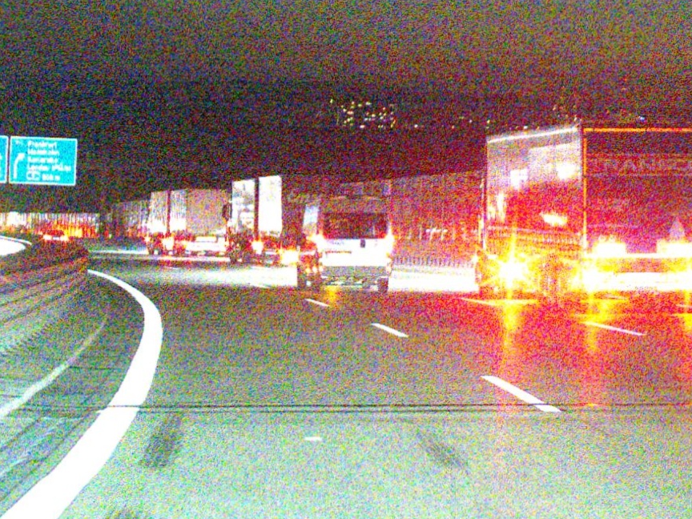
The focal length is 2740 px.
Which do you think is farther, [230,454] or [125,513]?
[230,454]

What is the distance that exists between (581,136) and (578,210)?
5.07ft

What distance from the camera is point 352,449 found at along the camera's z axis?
21316mm

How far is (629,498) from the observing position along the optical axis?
681 inches

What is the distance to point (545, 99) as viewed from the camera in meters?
53.2

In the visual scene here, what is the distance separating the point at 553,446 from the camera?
71.3ft

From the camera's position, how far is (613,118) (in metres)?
53.1

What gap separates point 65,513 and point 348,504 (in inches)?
71.7

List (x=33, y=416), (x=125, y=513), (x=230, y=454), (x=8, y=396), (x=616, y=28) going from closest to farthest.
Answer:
(x=125, y=513)
(x=230, y=454)
(x=33, y=416)
(x=8, y=396)
(x=616, y=28)

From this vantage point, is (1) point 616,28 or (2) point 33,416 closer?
(2) point 33,416

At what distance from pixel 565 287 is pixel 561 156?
289 centimetres

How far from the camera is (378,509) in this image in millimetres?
16488

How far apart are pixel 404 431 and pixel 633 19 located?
30683 mm

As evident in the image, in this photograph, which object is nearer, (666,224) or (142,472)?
(142,472)

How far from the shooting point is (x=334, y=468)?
768 inches

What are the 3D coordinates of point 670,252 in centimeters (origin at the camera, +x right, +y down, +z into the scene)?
(630, -12, 5326)

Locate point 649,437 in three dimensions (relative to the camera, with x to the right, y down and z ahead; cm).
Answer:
(251, 146, 2265)

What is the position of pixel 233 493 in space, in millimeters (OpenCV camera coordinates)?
(-724, 1501, 17689)

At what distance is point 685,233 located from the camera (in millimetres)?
53212

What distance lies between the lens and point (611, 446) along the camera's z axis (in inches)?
852

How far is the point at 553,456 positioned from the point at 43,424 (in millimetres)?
5333

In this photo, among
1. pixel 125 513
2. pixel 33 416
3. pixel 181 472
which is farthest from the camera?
pixel 33 416

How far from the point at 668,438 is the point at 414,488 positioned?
5.14m
